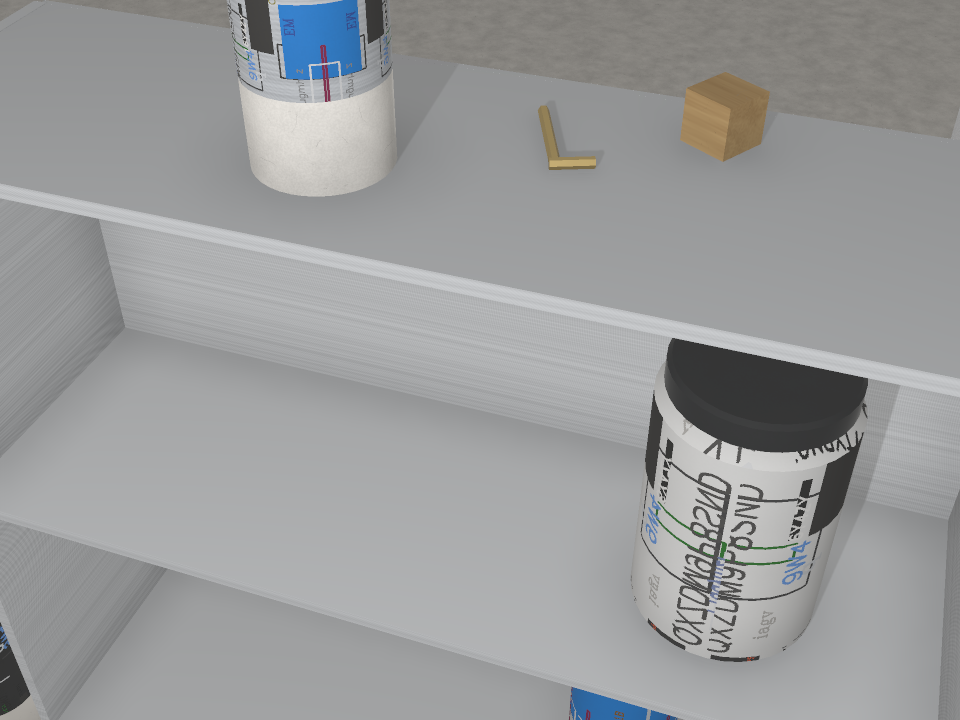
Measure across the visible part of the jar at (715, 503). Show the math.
True span ~ 8.3 cm
Edges: (642, 488), (836, 528)
Span in the image = sqrt((836 - 642)**2 + (528 - 488)**2) = 198 px
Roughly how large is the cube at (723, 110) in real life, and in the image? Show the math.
True span ~ 3.6 cm
Edges: (716, 158), (730, 74)
Span in the image = sqrt((730 - 716)**2 + (158 - 74)**2) = 85 px
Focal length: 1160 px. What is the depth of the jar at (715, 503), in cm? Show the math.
Distance = focal length * true span / span in the image = 1160 * 8.3 / 198 = 48.6 cm
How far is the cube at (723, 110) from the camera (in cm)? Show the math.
Distance = focal length * true span / span in the image = 1160 * 3.6 / 85 = 49.1 cm
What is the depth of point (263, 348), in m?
0.703
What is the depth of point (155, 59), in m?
0.549
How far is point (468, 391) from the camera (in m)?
0.667
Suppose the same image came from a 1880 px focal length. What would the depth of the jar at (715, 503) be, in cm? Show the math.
Distance = focal length * true span / span in the image = 1880 * 8.3 / 198 = 78.8 cm
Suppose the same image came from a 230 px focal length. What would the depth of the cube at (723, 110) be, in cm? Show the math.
Distance = focal length * true span / span in the image = 230 * 3.6 / 85 = 9.7 cm
